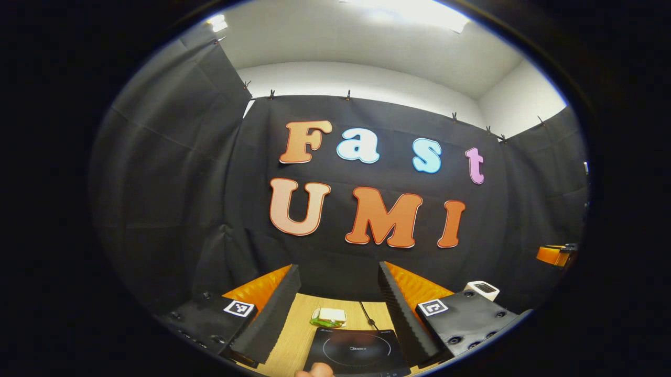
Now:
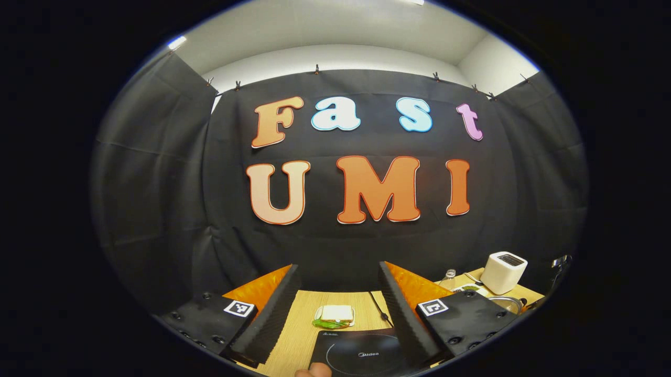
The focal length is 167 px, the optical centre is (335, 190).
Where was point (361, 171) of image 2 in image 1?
[372, 201]
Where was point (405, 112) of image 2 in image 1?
[419, 153]
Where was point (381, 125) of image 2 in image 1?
[396, 163]
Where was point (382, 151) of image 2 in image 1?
[393, 186]
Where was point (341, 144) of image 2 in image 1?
[359, 175]
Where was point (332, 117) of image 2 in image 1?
[355, 148]
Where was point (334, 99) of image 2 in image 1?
[359, 131]
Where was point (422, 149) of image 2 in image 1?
[427, 189]
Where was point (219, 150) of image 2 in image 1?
[247, 156]
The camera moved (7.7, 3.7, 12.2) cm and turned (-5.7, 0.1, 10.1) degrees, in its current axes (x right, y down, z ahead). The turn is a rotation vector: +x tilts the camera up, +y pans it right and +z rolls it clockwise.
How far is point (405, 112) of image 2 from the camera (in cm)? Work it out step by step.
Match in image 1: (419, 153)
Lens distortion: too large to triangulate
Depth ≈ 73.5 cm
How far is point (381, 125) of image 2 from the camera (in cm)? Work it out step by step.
Match in image 1: (396, 163)
Lens distortion: too large to triangulate
Depth ≈ 73.8 cm
